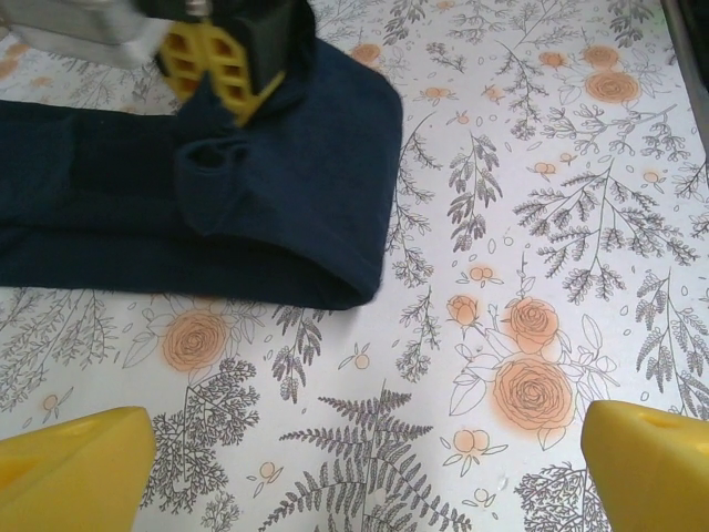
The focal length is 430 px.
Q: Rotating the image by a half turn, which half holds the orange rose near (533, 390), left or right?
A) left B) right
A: A) left
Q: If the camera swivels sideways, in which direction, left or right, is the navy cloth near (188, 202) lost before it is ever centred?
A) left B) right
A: B) right
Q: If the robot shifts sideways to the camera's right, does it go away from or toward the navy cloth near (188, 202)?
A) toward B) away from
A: B) away from
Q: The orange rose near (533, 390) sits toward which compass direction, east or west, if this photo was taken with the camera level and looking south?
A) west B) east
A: A) west
